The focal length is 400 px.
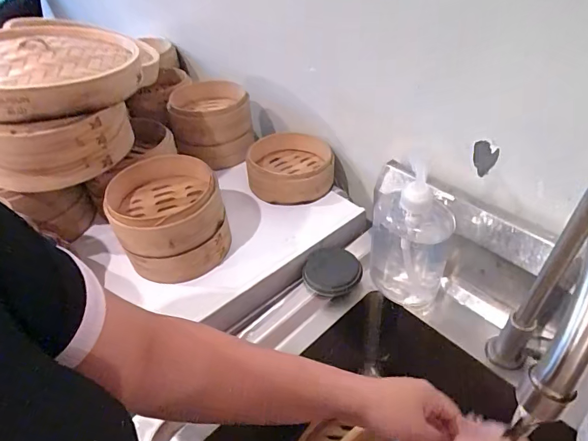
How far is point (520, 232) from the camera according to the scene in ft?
1.49

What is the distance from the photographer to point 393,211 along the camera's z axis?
50.2 centimetres

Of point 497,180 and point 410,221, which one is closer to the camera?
point 410,221

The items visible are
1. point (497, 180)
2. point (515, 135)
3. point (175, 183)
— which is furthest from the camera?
point (175, 183)

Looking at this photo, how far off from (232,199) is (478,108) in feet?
1.28

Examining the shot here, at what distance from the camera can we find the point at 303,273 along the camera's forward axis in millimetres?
567

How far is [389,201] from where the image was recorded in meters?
0.49

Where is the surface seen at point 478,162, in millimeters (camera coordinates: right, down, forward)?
(224, -70, 485)

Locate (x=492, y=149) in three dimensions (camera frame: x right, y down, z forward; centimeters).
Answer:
(22.7, -8.2, 45.9)

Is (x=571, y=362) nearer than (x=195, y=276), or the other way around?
(x=571, y=362)

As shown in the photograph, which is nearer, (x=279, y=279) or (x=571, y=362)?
(x=571, y=362)

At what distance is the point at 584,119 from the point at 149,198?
20.77 inches

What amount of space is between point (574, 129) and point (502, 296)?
0.703ft

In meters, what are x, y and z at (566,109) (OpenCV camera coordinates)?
(0.277, -0.113, 0.407)

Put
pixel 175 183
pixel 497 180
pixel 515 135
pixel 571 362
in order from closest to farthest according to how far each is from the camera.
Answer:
pixel 571 362, pixel 515 135, pixel 497 180, pixel 175 183

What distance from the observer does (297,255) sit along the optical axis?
0.57 meters

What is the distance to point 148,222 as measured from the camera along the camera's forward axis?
476 millimetres

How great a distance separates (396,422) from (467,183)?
336mm

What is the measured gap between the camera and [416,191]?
436 millimetres

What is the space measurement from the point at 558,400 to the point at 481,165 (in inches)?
13.48

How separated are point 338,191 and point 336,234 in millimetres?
116

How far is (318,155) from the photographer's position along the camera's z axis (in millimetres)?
708

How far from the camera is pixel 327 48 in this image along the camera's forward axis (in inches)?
21.08
